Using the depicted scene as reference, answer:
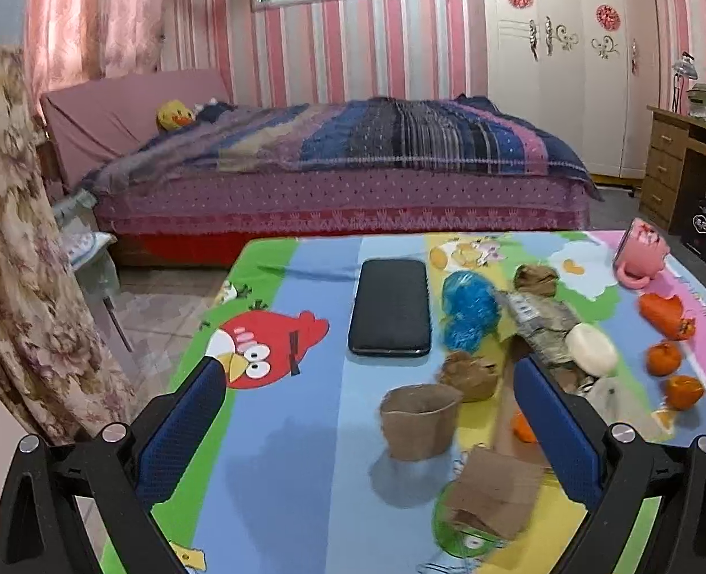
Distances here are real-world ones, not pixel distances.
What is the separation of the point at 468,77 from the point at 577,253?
275.4 centimetres

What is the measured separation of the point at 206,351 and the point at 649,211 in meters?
2.557

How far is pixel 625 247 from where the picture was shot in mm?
371

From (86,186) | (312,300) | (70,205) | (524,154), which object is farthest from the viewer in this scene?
(86,186)

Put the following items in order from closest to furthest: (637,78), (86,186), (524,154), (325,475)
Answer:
1. (325,475)
2. (524,154)
3. (86,186)
4. (637,78)

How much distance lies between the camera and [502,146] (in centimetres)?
102.7

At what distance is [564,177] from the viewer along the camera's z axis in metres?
0.986

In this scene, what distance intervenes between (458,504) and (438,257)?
0.334 m

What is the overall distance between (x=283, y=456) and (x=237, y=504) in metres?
0.055

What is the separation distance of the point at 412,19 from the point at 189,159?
2.312 m

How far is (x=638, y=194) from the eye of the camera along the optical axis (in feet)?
6.685

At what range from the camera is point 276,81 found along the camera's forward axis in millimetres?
2704

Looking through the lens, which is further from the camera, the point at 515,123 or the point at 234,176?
the point at 515,123

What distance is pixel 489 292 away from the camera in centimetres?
32.5

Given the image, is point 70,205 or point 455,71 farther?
point 455,71

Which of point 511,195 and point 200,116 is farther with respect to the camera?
point 200,116

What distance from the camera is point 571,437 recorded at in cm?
7.0

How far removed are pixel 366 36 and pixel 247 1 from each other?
1170mm

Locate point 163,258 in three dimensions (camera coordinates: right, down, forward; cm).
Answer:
(-85.5, -11.3, 142.3)

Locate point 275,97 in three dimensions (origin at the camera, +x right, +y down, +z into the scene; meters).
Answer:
(-0.712, -1.679, 2.787)

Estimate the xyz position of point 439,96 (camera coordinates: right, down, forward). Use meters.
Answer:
(0.729, -1.617, 2.625)

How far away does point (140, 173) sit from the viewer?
1.232 metres

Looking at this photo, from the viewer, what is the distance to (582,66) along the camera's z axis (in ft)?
5.830
